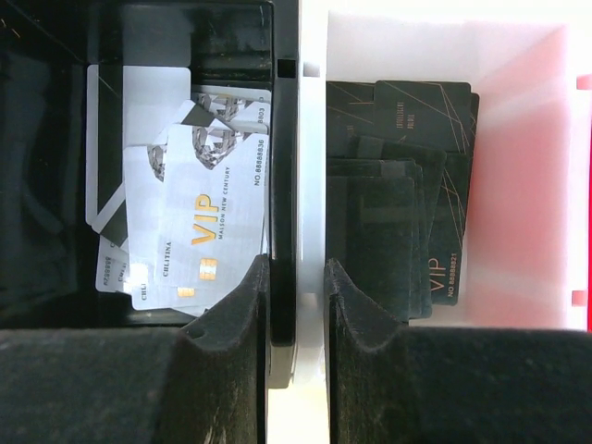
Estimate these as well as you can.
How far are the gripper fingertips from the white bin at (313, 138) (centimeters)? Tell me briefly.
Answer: Measured from the fingertips, the white bin at (313, 138) is 5.1 cm away.
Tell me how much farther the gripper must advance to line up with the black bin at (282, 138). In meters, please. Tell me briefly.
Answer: The approach depth from the fingertips to the black bin at (282, 138) is about 0.032 m.
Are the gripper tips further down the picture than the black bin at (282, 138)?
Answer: Yes.
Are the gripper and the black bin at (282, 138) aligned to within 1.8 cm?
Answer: No
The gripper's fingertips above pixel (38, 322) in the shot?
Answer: Yes.
